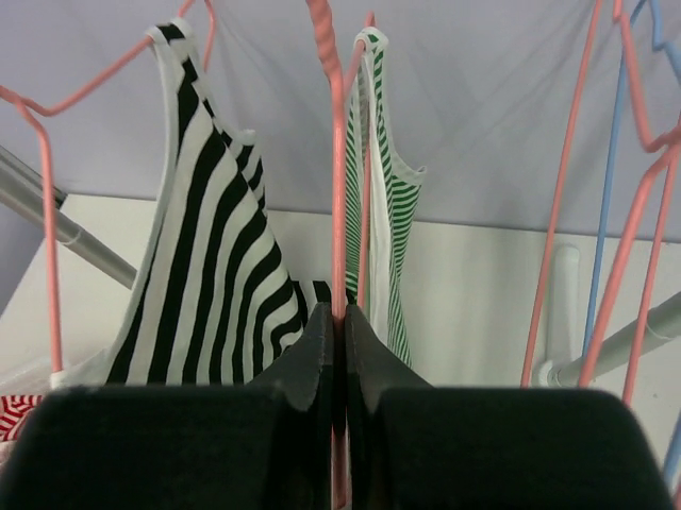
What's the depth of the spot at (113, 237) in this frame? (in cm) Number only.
70.3
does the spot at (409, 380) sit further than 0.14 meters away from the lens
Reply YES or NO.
NO.
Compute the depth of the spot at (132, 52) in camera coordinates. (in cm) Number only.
41.5
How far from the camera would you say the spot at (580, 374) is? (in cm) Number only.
38.8
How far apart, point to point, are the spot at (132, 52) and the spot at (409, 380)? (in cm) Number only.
46.6
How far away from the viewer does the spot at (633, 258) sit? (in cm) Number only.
56.9
